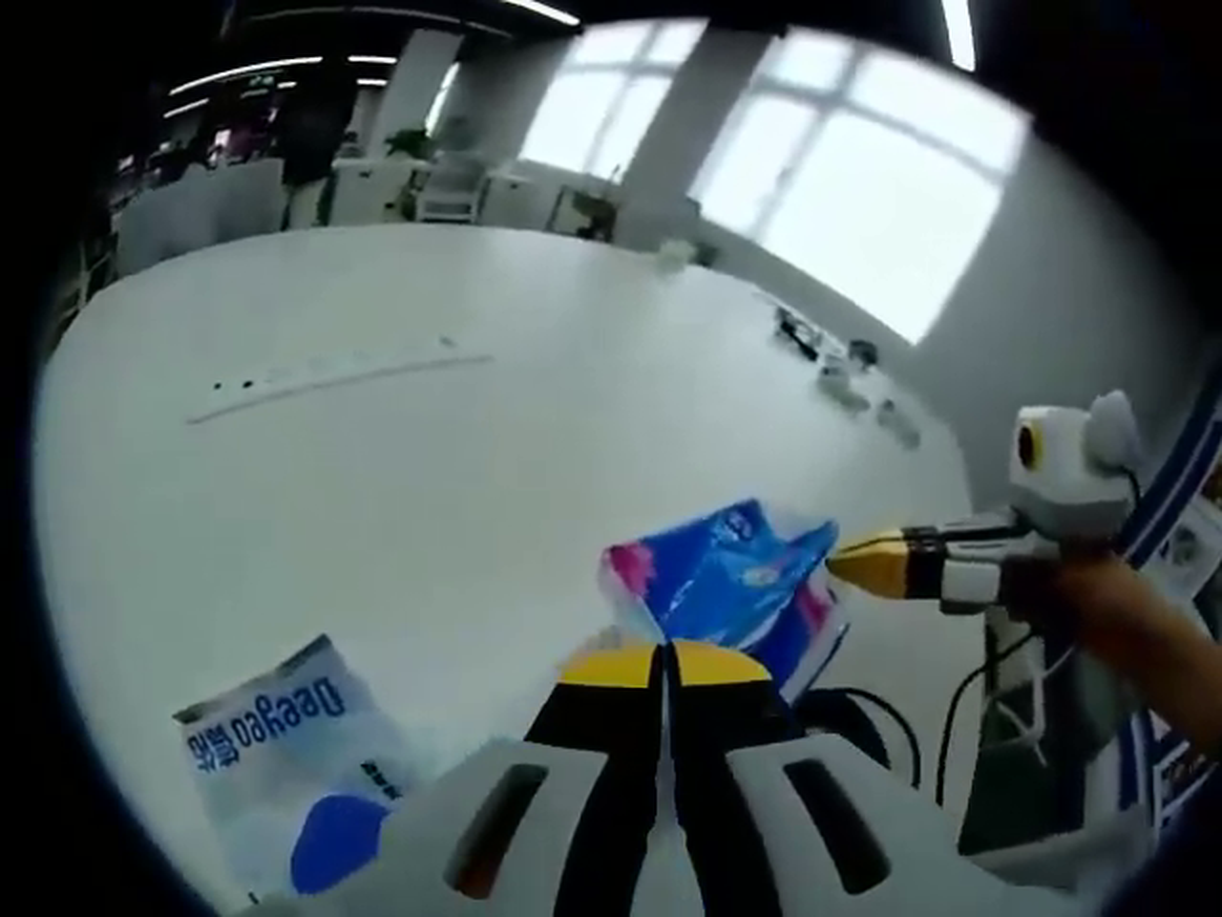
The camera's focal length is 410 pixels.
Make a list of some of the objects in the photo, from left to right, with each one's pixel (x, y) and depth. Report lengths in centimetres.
white chair: [451, 191], 203.8 cm
black small object: [806, 339], 101.0 cm
black small object: [863, 352], 126.6 cm

